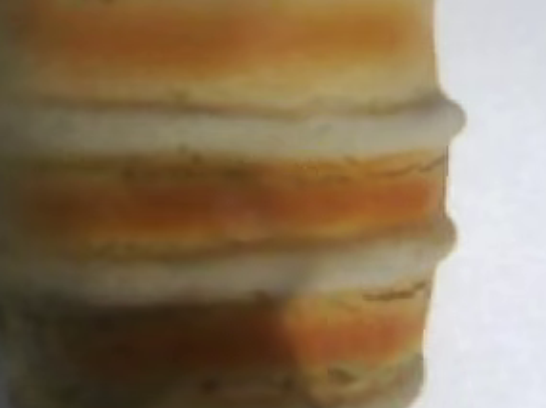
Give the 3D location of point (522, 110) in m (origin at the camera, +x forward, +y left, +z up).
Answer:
(0.163, -0.040, 0.015)

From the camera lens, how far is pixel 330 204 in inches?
4.18

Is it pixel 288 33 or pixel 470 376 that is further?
pixel 470 376

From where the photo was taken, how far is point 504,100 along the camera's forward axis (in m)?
0.163

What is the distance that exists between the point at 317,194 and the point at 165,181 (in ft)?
0.053

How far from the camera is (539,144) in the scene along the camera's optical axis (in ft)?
0.541

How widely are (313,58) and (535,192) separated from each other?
0.074m

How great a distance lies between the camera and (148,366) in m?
0.104

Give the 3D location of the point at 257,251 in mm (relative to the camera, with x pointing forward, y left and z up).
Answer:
(103, 2, -5)

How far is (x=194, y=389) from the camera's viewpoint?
4.08 inches

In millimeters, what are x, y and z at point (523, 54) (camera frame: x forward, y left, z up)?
(162, -40, 24)

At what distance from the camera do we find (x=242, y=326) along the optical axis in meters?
0.103

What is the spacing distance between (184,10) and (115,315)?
0.033 meters

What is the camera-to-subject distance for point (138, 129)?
0.332 feet

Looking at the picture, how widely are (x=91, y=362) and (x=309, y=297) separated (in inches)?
0.98

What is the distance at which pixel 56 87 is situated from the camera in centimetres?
10.4

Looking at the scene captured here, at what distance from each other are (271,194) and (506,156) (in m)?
0.072

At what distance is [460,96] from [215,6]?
0.069m

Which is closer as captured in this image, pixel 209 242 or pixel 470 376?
pixel 209 242

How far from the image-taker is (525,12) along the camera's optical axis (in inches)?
6.32
